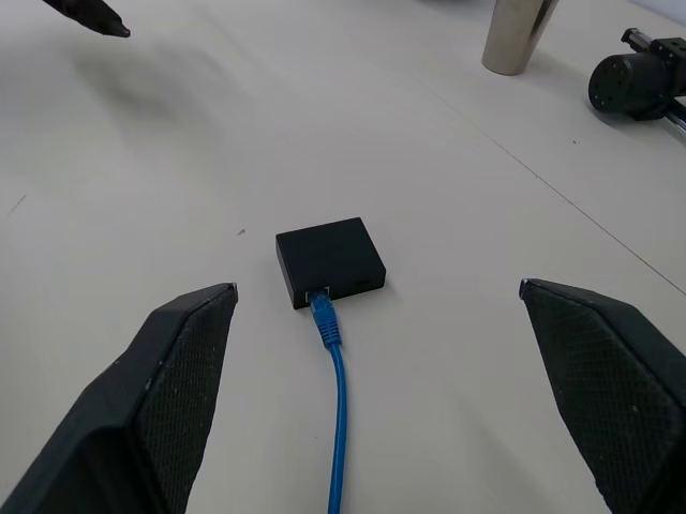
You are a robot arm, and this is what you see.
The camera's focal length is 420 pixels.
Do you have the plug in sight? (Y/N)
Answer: Y.
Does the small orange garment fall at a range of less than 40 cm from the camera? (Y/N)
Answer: I don't see any small orange garment in this image.
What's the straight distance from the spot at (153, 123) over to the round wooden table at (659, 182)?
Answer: This image doesn't seem to have a round wooden table in it.
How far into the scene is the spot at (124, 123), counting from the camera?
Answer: 33.4 cm.
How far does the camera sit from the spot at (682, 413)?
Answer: 5.6 cm.
